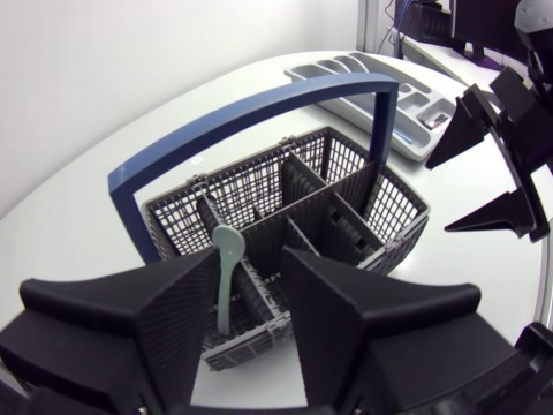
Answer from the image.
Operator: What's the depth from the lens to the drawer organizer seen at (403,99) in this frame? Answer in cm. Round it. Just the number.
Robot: 48
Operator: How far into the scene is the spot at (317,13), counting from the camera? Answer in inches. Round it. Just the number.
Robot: 32
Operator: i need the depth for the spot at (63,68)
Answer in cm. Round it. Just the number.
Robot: 34
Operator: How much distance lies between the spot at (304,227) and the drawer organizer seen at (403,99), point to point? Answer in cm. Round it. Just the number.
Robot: 41
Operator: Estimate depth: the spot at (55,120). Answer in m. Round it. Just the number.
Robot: 0.39
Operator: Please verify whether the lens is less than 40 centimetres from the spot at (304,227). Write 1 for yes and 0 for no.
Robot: 1
